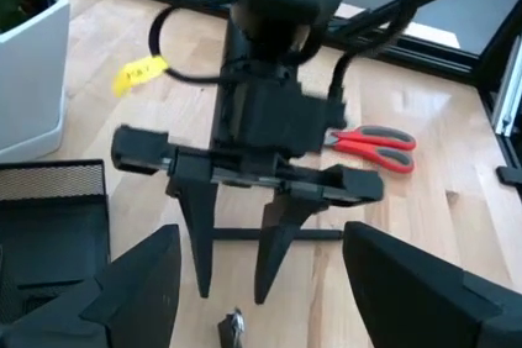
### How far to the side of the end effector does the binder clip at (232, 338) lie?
left 0.004 m

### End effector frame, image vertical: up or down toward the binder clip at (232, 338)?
down

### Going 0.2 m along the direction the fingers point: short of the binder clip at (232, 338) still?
no

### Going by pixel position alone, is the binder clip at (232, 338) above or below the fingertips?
below

